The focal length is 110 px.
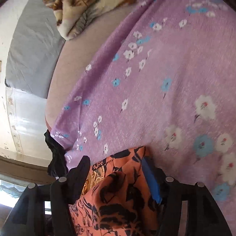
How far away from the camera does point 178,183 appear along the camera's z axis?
0.218 feet

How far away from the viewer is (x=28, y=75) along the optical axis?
0.391m

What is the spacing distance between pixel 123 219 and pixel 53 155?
0.719m

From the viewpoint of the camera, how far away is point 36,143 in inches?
35.11

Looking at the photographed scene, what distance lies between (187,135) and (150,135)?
0.177ft

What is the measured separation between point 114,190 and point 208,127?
11.8 centimetres

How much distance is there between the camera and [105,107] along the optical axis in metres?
0.280

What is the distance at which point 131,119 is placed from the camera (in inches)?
7.37

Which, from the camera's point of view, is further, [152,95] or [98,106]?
[98,106]

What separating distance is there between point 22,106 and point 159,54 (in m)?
2.074

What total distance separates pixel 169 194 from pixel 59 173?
24.91 inches

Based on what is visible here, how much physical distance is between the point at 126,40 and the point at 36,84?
46.6 centimetres

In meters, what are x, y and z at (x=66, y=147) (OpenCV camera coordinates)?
(-0.269, 0.150, 0.528)

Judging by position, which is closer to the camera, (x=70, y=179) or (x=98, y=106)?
(x=70, y=179)

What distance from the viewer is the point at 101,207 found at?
83 mm

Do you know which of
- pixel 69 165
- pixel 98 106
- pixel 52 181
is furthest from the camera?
pixel 52 181

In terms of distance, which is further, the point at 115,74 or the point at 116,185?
the point at 115,74

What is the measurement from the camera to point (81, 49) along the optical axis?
0.911ft

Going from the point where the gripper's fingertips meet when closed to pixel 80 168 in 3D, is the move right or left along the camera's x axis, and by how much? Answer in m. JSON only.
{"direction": "left", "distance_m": 0.032}

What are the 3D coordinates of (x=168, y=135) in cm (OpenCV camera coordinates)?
(5.9, 1.9, 11.8)

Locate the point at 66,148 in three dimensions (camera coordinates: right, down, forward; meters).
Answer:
(-0.271, 0.155, 0.532)

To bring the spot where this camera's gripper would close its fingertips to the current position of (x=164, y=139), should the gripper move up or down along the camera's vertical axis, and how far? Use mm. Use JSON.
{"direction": "up", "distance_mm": 23}

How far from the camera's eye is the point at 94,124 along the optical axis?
31.0cm

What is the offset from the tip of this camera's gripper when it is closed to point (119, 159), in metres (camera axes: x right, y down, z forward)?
(0.005, 0.015, 0.037)

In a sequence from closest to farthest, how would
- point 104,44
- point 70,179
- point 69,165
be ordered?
1. point 70,179
2. point 104,44
3. point 69,165

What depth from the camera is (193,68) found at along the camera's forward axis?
102mm

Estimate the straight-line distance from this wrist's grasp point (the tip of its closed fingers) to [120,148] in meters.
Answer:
0.067
